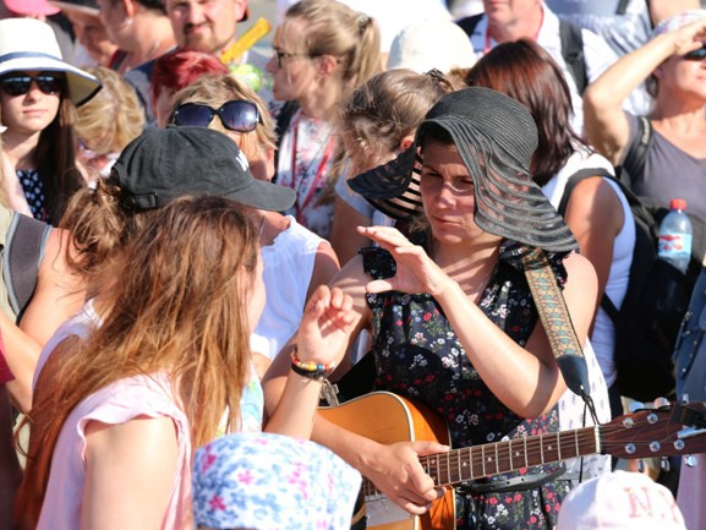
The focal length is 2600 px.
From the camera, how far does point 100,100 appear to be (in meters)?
11.8

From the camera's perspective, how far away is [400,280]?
6456 millimetres

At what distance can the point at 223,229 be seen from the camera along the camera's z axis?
5.29 meters

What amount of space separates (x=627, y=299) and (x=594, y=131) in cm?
153

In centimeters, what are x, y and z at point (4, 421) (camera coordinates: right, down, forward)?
(-79, 36, 594)

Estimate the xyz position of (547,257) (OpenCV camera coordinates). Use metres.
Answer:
(0.50, -0.02, 6.68)

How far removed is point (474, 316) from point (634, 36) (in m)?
7.17

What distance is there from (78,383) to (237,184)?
1.35 m

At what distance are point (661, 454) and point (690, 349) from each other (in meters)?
2.47

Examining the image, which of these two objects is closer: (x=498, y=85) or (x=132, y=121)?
(x=498, y=85)

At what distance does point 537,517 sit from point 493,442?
24 centimetres

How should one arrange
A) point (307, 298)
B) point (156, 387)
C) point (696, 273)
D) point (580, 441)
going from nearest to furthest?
point (156, 387)
point (580, 441)
point (307, 298)
point (696, 273)

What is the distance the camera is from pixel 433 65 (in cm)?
1039

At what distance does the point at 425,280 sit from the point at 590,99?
4.87 m

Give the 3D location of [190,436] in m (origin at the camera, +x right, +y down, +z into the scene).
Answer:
(-0.32, 0.34, 5.11)

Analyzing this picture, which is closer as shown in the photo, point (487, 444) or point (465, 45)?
point (487, 444)

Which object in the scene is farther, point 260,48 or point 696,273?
point 260,48

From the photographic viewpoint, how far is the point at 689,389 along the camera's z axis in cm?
813

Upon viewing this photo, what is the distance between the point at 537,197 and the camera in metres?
6.68

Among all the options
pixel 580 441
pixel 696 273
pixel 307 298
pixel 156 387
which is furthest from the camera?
pixel 696 273

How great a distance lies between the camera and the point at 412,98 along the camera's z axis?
828cm

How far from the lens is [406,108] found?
8241 millimetres

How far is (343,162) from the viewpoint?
9938 mm
